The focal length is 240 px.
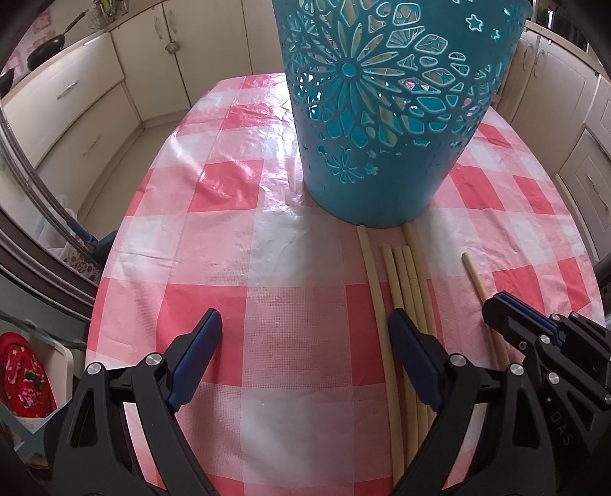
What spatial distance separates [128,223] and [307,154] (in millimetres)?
155

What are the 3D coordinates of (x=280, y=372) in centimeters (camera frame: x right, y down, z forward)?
(-1.2, 6.2, 10.6)

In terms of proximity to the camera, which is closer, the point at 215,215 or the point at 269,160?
the point at 215,215

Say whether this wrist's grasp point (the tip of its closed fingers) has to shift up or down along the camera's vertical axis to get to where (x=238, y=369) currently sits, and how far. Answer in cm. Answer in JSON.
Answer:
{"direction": "down", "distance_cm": 2.8}

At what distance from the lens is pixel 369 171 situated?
0.108 meters

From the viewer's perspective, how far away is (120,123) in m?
0.843

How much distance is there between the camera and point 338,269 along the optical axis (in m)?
0.135

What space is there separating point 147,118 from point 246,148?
1.358 metres

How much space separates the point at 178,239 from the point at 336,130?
123mm

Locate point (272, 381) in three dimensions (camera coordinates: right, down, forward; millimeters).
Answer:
(-16, 66, 103)

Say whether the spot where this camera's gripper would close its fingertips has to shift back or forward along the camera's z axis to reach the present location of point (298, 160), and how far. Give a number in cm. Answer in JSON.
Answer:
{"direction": "forward", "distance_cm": 5.4}

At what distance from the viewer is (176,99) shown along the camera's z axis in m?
0.934

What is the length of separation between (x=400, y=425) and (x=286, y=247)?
0.401ft

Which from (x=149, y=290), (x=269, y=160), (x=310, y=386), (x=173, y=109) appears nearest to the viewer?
(x=310, y=386)

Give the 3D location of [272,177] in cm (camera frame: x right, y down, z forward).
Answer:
(-2.4, -5.5, 17.5)

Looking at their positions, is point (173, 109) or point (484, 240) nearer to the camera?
point (484, 240)

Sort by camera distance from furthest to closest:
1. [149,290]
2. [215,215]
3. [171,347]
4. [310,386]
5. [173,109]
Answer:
[173,109], [215,215], [149,290], [310,386], [171,347]

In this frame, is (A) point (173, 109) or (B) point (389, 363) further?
(A) point (173, 109)

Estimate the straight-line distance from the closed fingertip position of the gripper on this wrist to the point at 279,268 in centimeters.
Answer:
2.8

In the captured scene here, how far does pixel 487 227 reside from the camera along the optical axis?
0.146 meters

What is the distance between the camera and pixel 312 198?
163mm

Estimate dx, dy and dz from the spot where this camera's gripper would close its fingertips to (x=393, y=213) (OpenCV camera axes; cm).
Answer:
(5.5, -5.6, 0.5)

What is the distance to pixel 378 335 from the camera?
0.114 metres

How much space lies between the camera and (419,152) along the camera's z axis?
89 millimetres

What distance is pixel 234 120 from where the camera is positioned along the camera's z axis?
0.222 meters

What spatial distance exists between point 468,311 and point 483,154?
0.643 feet

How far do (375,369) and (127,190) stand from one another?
44.86 inches
